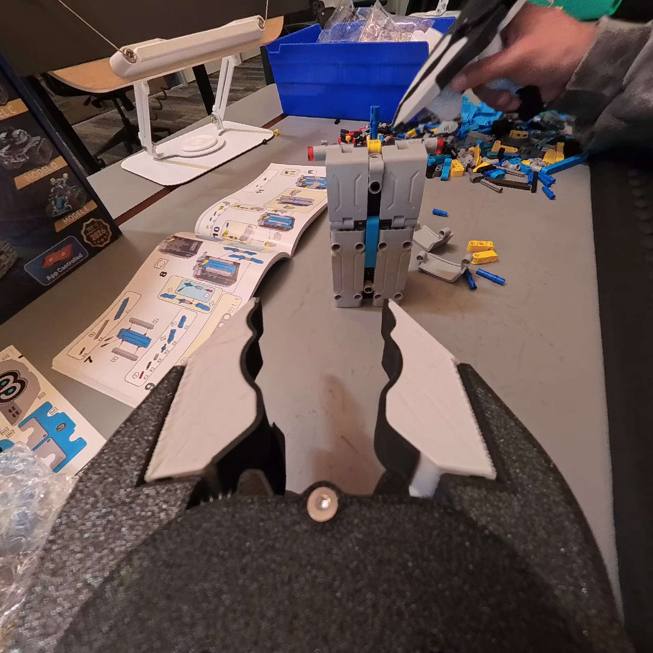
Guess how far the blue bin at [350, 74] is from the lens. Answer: 44.9 centimetres
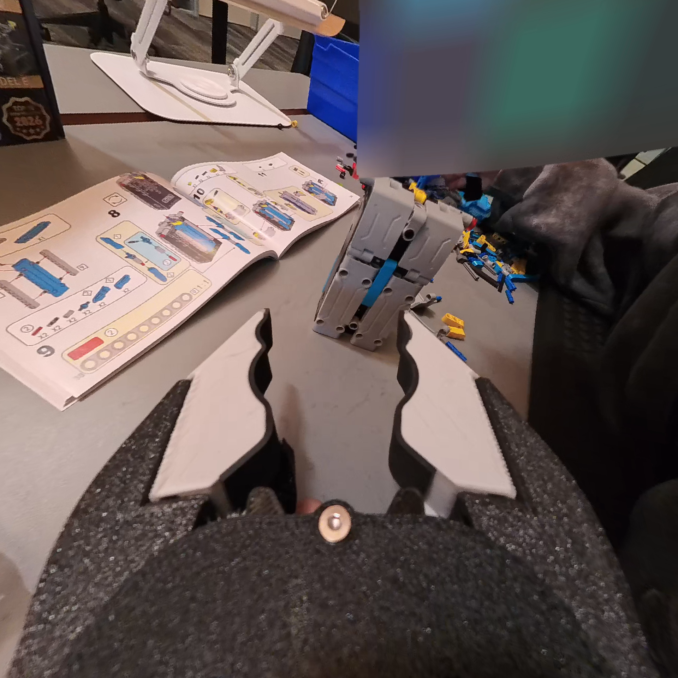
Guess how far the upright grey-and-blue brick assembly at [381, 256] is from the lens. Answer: 17.1 centimetres
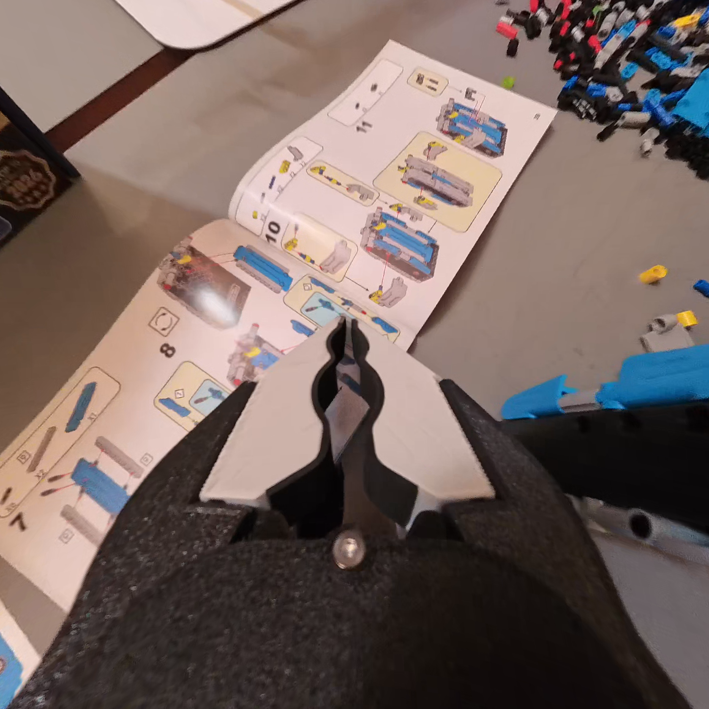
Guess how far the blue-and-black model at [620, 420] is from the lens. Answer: 8.4 centimetres
